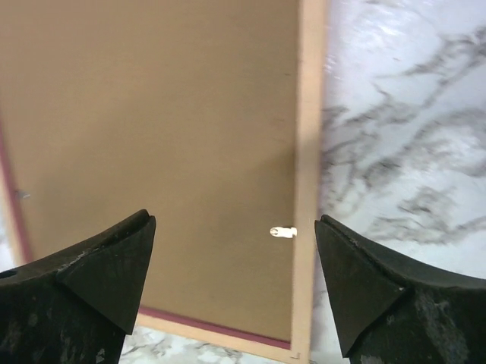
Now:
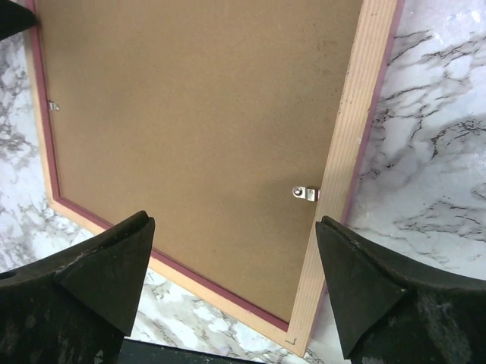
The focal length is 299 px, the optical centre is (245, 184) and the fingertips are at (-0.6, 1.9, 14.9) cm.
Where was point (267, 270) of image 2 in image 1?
[263, 301]
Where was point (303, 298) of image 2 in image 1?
[298, 317]
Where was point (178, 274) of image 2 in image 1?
[179, 326]
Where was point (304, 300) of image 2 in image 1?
[300, 318]
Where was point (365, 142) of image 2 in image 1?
[320, 185]
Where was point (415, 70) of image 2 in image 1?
[342, 130]
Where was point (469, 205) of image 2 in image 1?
[398, 217]
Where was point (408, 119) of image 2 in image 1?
[345, 164]
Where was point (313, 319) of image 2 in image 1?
[310, 333]
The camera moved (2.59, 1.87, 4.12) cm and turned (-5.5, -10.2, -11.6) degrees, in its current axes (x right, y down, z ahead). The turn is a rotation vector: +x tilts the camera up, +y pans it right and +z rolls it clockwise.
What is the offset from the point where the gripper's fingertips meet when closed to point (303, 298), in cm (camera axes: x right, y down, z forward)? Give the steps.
In image 1: (298, 317)
Lens distortion: small
Without the rotation = (298, 317) rotated by (5.5, 10.2, 11.6) degrees = (326, 302)
Parallax in x = 326 - 303 = 23 px
Pixels from centre = 326 - 245 = 81 px
Depth = (focal length * move right - pixels from centre * move ahead) / parallax = (299 * 2.59 - 81 * 4.12) / 23 = (774.41 - 333.72) / 23 = 440.69 / 23 = 19.2 cm
Right of the camera = (x - centre x) * depth / focal length = (303 - 245) * 19.2 / 299 = 3.7 cm
Down from the camera = (y - centre y) * depth / focal length = (298 - 184) * 19.2 / 299 = 7.3 cm
Offset = (right, down, depth) - fingertips = (3.7, 7.3, 19.2) - (-0.6, 1.9, 14.9) = (4.3, 5.4, 4.3) cm
If I closed now, would that point be between the fingertips? no
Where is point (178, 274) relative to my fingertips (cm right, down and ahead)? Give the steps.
In image 1: (179, 326)
Lens distortion: small
Without the rotation = (179, 326) rotated by (5.5, 10.2, 11.6) degrees = (212, 279)
Parallax in x = 212 - 178 = 34 px
Pixels from centre = 212 - 245 = -33 px
Depth = (focal length * move right - pixels from centre * move ahead) / parallax = (299 * 2.59 - (-33) * 4.12) / 34 = (774.41 - (-135.96)) / 34 = 910.37 / 34 = 26.8 cm
Right of the camera = (x - centre x) * depth / focal length = (178 - 245) * 26.8 / 299 = -6.0 cm
Down from the camera = (y - centre y) * depth / focal length = (274 - 184) * 26.8 / 299 = 8.1 cm
Offset = (right, down, depth) - fingertips = (-6.0, 8.1, 26.8) - (-0.6, 1.9, 14.9) = (-5.4, 6.2, 11.9) cm
If I closed now, would that point be between the fingertips? no
